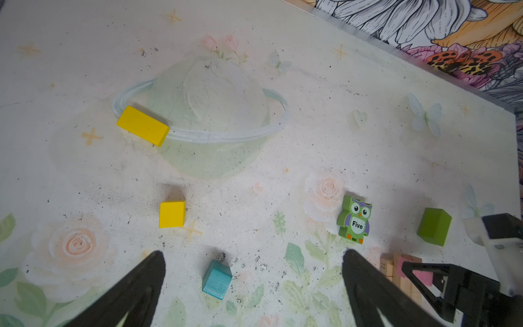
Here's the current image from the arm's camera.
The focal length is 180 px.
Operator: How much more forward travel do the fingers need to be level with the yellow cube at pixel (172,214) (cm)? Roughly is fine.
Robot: approximately 13 cm
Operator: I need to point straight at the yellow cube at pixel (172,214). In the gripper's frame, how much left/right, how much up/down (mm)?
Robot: left: 107 mm; down: 84 mm
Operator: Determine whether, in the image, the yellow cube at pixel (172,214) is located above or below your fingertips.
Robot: above
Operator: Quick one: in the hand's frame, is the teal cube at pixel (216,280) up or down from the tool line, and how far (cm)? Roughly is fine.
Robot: down: 16 cm
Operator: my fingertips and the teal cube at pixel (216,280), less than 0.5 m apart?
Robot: yep
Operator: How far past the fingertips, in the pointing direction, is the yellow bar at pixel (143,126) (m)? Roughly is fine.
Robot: approximately 0.19 m
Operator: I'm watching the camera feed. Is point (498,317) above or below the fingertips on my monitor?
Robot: below
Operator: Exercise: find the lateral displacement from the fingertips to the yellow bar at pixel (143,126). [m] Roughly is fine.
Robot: left: 0.16 m
